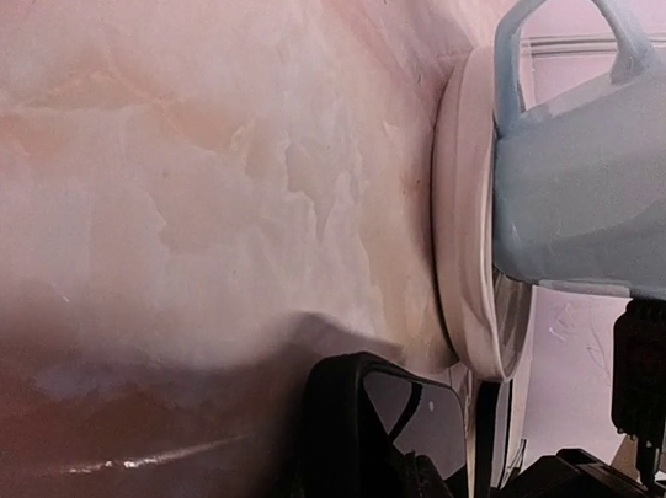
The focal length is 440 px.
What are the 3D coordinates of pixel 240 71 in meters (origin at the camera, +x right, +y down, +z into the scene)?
(-0.018, -0.035, 0.080)

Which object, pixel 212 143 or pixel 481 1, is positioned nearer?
pixel 212 143

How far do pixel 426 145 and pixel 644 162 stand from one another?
0.281 feet

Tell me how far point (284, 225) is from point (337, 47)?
55mm

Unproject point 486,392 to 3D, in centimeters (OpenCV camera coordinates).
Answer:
(10.3, 9.6, 26.8)

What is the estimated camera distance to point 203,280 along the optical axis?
0.243 ft

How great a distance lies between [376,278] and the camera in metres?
0.132

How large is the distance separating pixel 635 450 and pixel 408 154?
0.146 metres

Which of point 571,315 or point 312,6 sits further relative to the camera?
point 571,315

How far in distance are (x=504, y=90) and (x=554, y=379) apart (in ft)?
2.098

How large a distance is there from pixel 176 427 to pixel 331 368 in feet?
0.120

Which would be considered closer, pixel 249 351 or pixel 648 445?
pixel 249 351

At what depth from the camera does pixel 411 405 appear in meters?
0.105

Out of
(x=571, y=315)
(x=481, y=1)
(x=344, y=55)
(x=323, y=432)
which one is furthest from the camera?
(x=571, y=315)

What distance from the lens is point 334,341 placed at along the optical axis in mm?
111

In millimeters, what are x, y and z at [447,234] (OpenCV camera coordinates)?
(43, -6, 161)

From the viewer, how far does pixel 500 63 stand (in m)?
0.158

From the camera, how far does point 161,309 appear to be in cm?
6.6

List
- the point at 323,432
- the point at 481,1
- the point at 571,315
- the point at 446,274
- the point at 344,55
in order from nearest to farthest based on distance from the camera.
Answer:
the point at 323,432, the point at 344,55, the point at 446,274, the point at 481,1, the point at 571,315

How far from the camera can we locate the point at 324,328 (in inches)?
4.24

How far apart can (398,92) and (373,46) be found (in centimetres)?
2.1

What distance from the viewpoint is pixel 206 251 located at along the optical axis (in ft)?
0.245

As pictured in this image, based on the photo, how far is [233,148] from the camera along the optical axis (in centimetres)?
8.0
